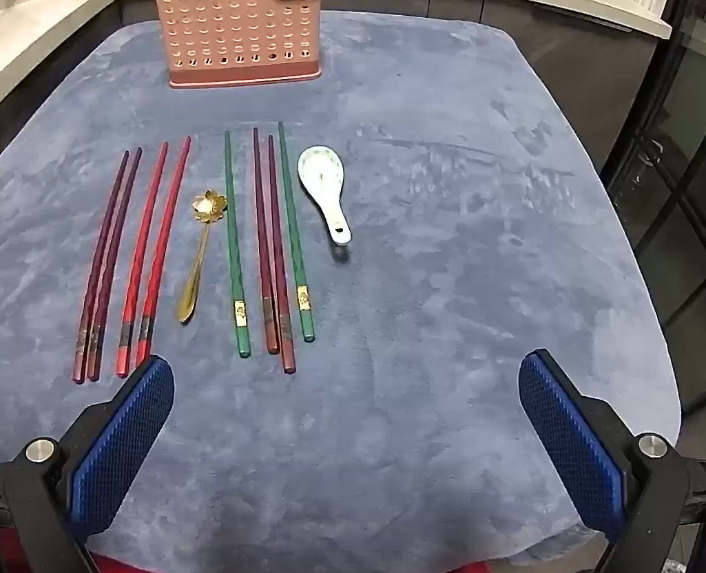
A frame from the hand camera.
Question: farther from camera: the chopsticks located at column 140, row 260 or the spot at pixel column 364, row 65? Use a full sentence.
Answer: Comparing the spot at pixel column 364, row 65 and the chopsticks located at column 140, row 260, the more distant object is the spot at pixel column 364, row 65.

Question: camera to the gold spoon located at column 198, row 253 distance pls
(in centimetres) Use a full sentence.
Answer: The gold spoon located at column 198, row 253 appears at a camera distance of 31.1 centimetres.

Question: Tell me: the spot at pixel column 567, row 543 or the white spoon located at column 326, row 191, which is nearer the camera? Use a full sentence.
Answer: Between the white spoon located at column 326, row 191 and the spot at pixel column 567, row 543, the nearer to the camera turns out to be the spot at pixel column 567, row 543.

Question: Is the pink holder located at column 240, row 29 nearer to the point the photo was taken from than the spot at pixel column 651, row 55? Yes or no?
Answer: Yes.

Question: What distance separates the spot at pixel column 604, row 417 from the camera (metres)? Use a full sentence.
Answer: The spot at pixel column 604, row 417 lies at roughly 0.081 metres from the camera.

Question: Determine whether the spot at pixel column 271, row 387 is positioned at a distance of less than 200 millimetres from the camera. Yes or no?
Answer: No.

